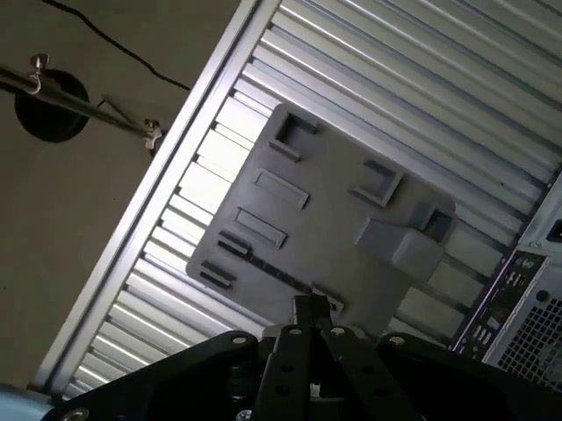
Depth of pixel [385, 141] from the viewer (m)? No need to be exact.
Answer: 0.37 metres
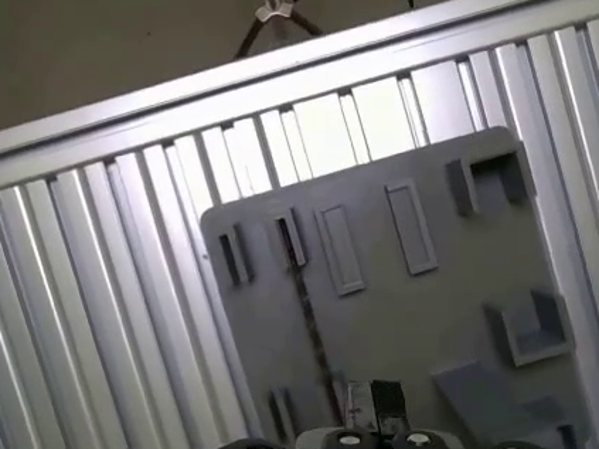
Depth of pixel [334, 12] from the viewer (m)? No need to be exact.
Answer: 1.14 metres
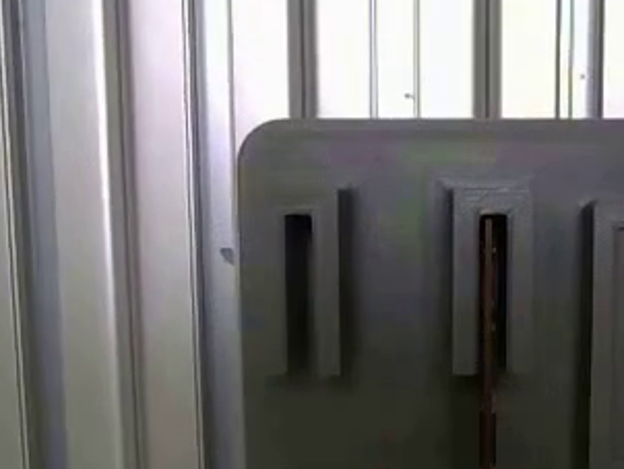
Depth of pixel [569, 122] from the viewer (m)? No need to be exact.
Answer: 0.17 metres
